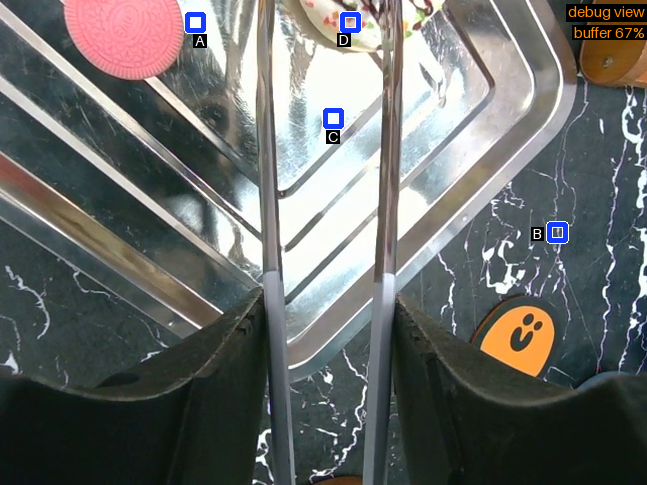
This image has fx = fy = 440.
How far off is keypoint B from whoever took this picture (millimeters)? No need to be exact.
292 mm.
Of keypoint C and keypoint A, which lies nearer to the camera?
Keypoint A.
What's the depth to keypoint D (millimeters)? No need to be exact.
194 mm.
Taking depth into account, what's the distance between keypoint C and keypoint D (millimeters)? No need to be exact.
46 mm.
